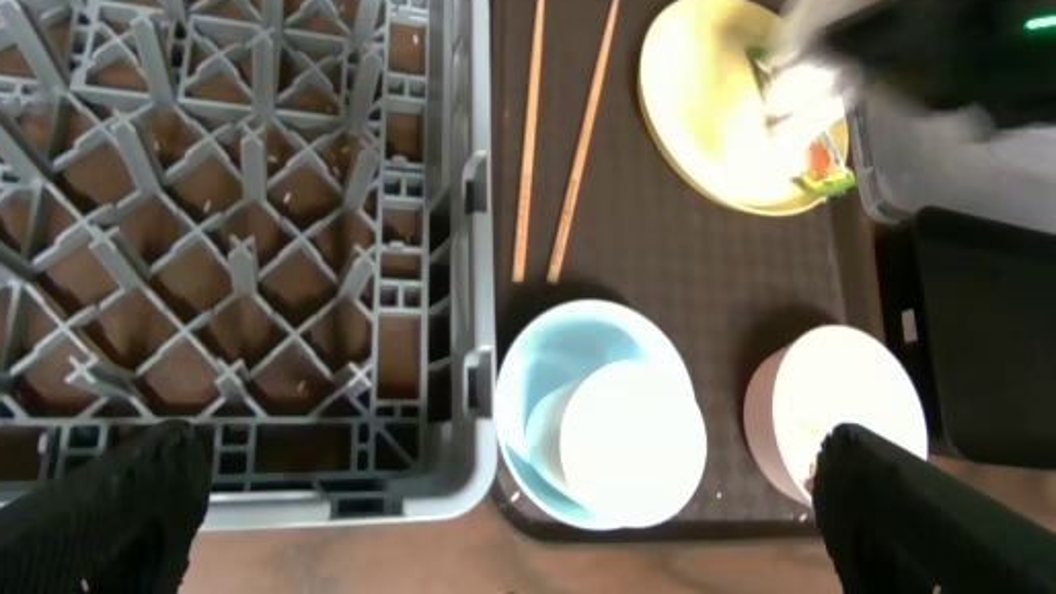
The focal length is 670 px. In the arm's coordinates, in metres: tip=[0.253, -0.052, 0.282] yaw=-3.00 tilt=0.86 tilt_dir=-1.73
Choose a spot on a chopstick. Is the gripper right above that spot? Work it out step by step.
Chopstick: pixel (605, 50)
Going straight down, the gripper lands at: (321, 467)
Gap right in the picture: about 0.177 m
Gap up in the picture: about 0.292 m
Picture right, in the arm's axes = (cos(yaw), sin(yaw)) = (cos(-3.00), sin(-3.00)) = (-0.990, -0.141)
Picture up, in the arm's axes = (-sin(yaw), cos(yaw)) = (0.141, -0.990)
Move = gap right * picture right + gap up * picture up = 0.177 * (-0.990, -0.141) + 0.292 * (0.141, -0.990) = (-0.134, -0.314) m
Target = tip + move = (0.253, -0.052) + (-0.134, -0.314) = (0.119, -0.366) m
Distance to move = sqrt((-0.134)^2 + (-0.314)^2) = 0.341 m
Lined up (within 0.02 m)? 0.341 >= 0.02, so no
